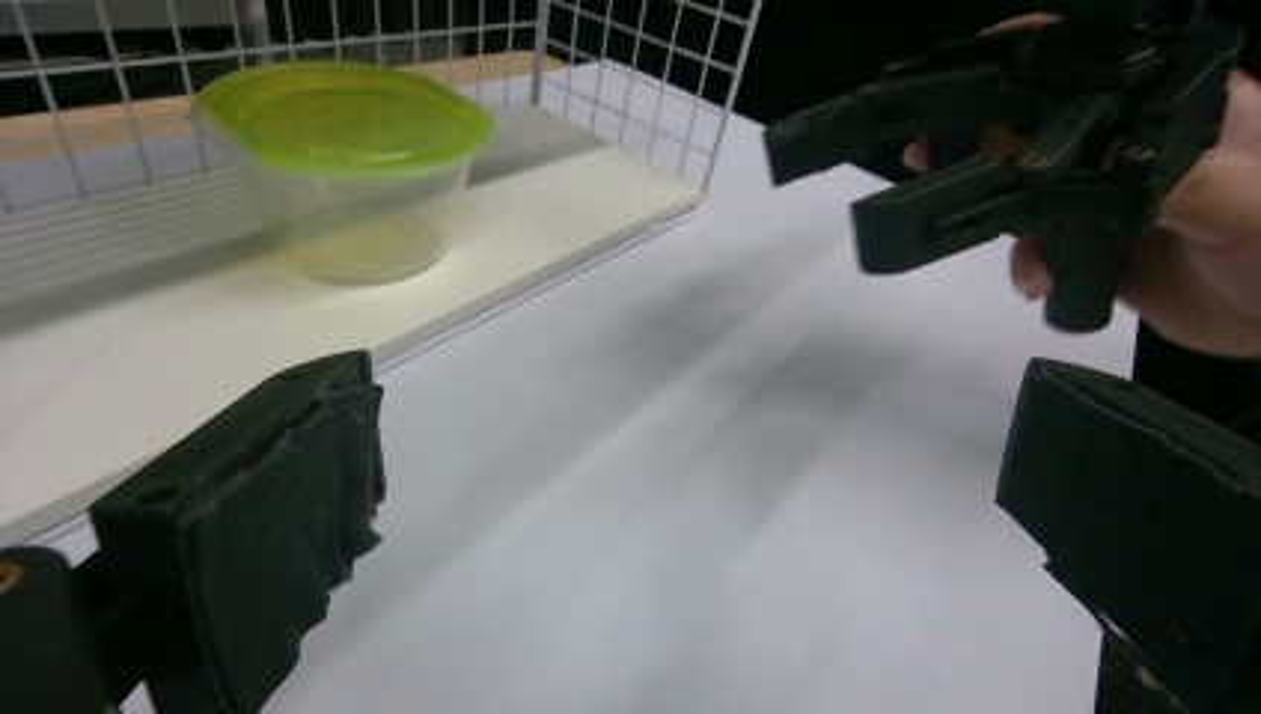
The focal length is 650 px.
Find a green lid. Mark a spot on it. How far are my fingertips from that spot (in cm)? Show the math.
Where the fingertips would meet: pixel (685, 400), depth ~ 11.4 cm
Green lid: pixel (349, 120), depth ~ 27.7 cm
Ahead = object depth - fingertip depth = 27.7 - 11.4 = 16.3 cm
Right of the fingertips ~ -13.1 cm
Down from the fingertips ~ -11.0 cm
Straight-line distance = sqrt(ahead**2 + right**2 + down**2) = sqrt(16.3**2 + (-13.1)**2 + (-11.0)**2) = 23.6 cm
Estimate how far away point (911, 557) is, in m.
0.243
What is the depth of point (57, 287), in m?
0.238
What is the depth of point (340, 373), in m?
0.078
